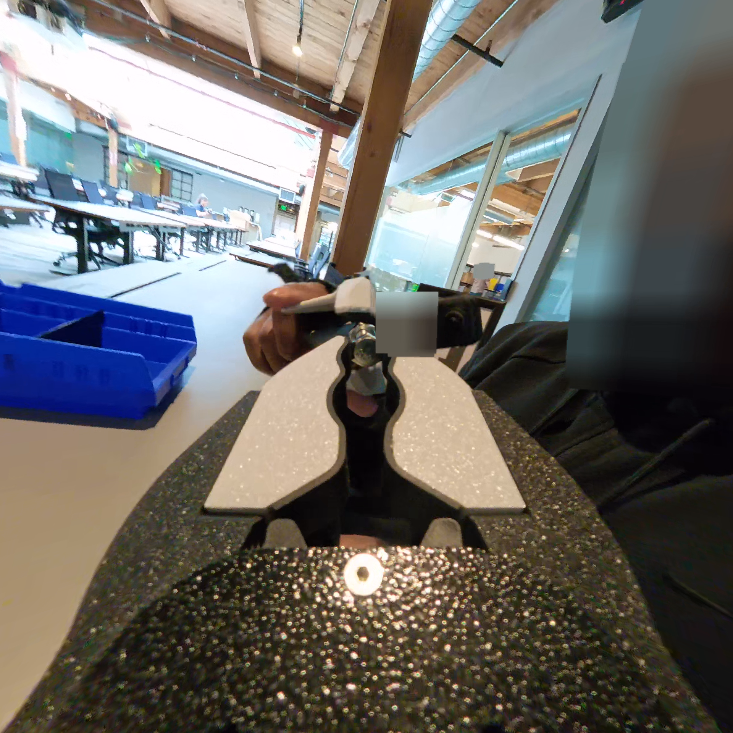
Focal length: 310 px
**Question:** How far into the scene is point (458,397), counting from the camera?
A: 9.4 cm
B: 16.7 cm
**Answer:** A

**Question:** Of the two, point (16,446) and point (2,181), which one is farther back?
A: point (2,181)
B: point (16,446)
**Answer:** A

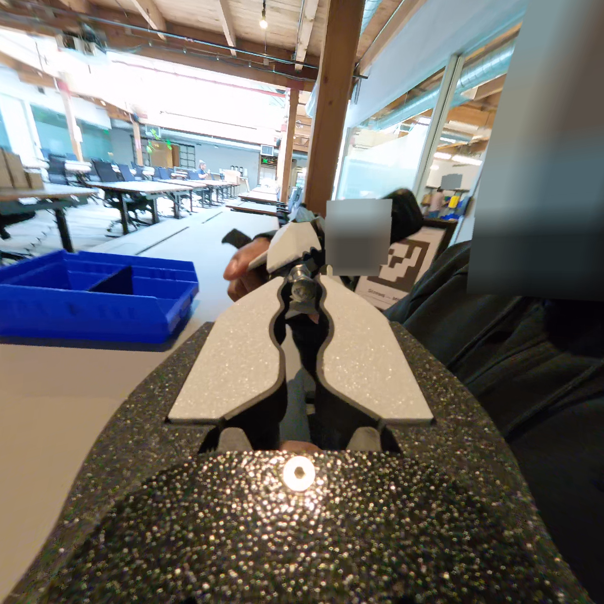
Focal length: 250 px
**Question:** How far into the scene is point (366,29), counting from the camera?
A: 396.0 cm
B: 199.2 cm
**Answer:** A

**Question:** Of the two, point (329,31) and point (454,362), which one is farther back?
A: point (454,362)
B: point (329,31)
**Answer:** B

